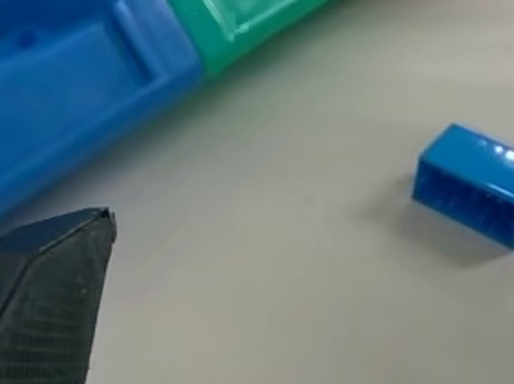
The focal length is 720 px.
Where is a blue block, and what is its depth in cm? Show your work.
Position in the image: (485, 183)
Opposite edges: (461, 224), (501, 144)
Apparent size = √((501 - 461)² + (224 - 144)²) = 89 px
True size ≈ 2.4 cm
Distance from the camera = focal length · true size / apparent size = 720 · 2.4 / 89 = 19.4 cm
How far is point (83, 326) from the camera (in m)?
0.088
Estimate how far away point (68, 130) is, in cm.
16.0
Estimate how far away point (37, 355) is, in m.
0.073
